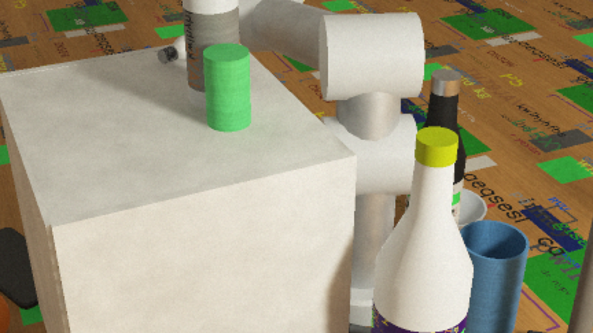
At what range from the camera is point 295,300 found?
68.2cm

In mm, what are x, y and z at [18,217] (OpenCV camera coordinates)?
(-346, 63, 1039)

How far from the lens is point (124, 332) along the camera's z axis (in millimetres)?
622

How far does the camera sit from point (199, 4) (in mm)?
655

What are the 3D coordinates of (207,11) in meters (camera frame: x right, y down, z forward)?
(-0.070, -0.122, 0.657)

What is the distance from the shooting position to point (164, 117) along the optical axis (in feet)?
2.261

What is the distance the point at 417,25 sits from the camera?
29.70 inches

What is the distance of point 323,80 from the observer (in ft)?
2.585

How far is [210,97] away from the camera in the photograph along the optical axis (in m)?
0.657

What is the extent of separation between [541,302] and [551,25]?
0.831 meters

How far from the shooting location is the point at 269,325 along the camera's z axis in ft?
2.241

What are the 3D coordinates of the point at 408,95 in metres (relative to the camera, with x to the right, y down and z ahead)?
(0.103, -0.066, 0.776)

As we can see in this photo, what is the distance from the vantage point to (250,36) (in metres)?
0.989
